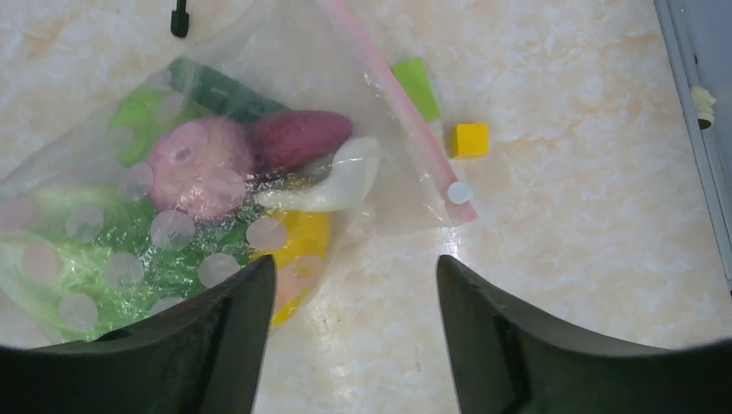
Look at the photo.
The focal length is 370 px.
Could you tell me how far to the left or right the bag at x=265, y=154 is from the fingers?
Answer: Left by 6.4cm
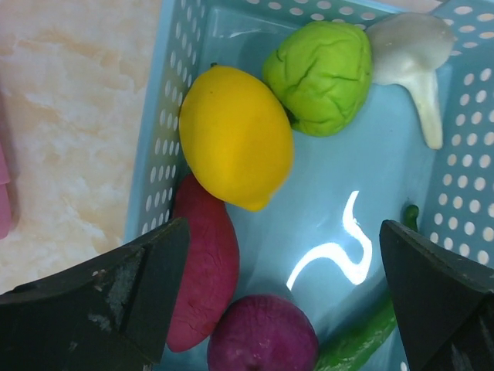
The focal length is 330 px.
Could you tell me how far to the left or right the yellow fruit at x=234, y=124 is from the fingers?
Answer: Left by 2.6cm
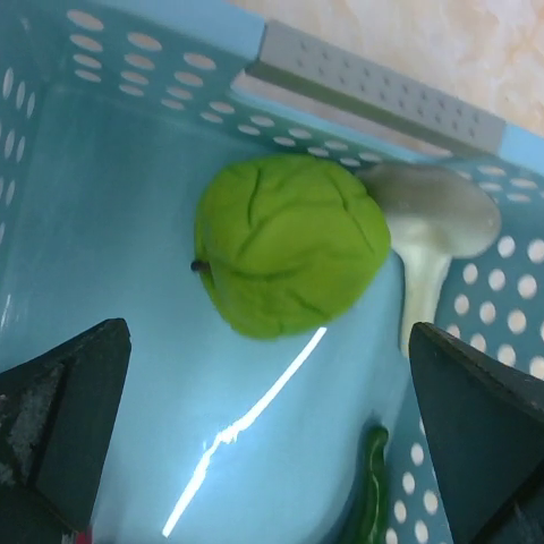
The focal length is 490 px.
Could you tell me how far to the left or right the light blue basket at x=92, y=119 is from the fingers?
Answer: Left by 6.6cm
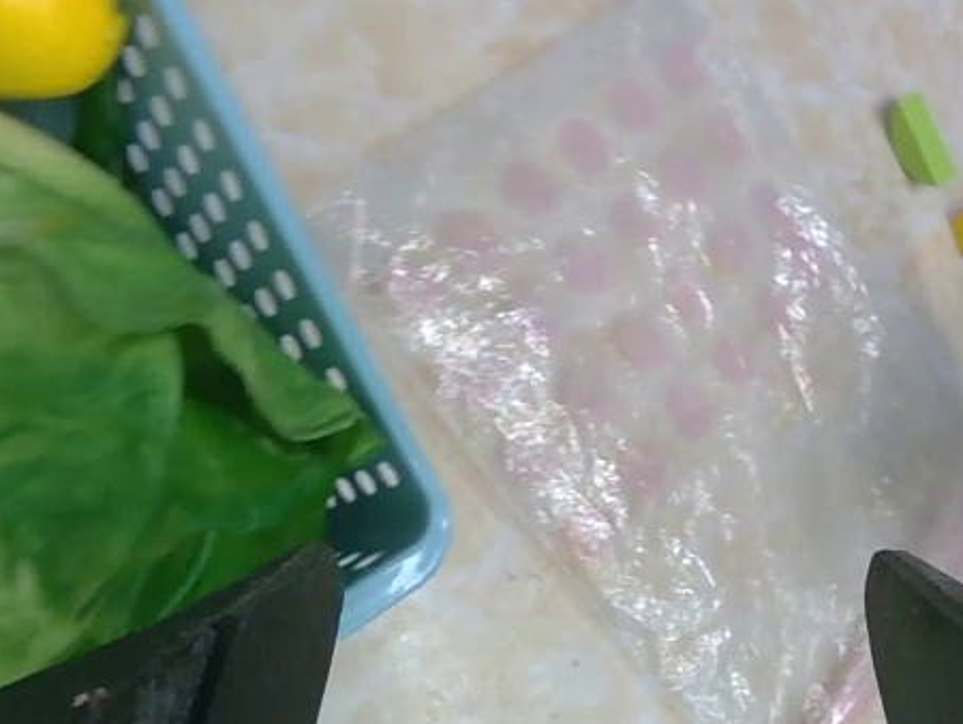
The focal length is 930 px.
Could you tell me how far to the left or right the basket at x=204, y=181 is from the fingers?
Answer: Left by 10.9cm
